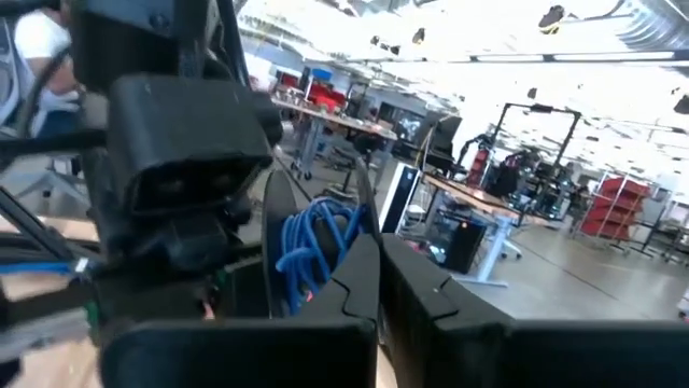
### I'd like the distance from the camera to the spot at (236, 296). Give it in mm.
141 mm

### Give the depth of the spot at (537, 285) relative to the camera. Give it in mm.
3522 mm

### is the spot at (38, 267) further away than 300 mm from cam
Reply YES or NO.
YES

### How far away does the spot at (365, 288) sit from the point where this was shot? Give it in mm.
68 mm

